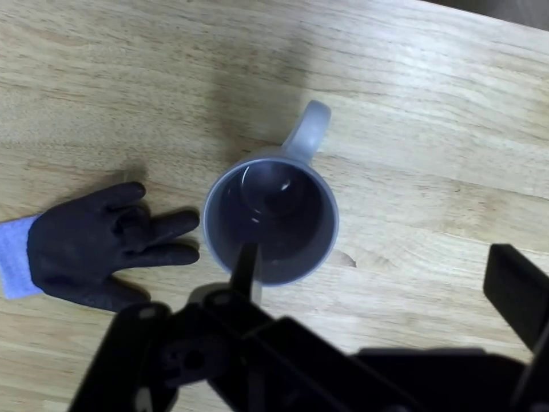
Distance of the point at [462, 229] relative to the pale blue cuff at pixel [13, 256]? I need it in m. Roughly is fine.
Estimated: 0.42m.
Depth reading at the point at [327, 199]? I need it in m. Roughly is fine.
0.27m from the camera.
Say the depth of the point at [462, 229]. I need it in m. Roughly is fine.
0.39m.
Now determine: the point at [327, 285] or the point at [143, 35], which is farther from the camera?
The point at [327, 285] is further away.
Which of these is closer to the viewer: the point at [416, 213] or the point at [255, 308]?
Should be the point at [255, 308].
How much is the distance from the point at [71, 144] to the point at [327, 285]? I need it in m. Roughly is fine.
Around 0.27m.
Estimate the distance between the camera and the pale blue cuff at pixel [13, 256]. I need it in m. Roughly is fine.
It's 0.40m away.
How far does the point at [71, 144] lie from the point of view of this shot? I need it in m. Roughly is fine.
The point at [71, 144] sits about 0.38m away.
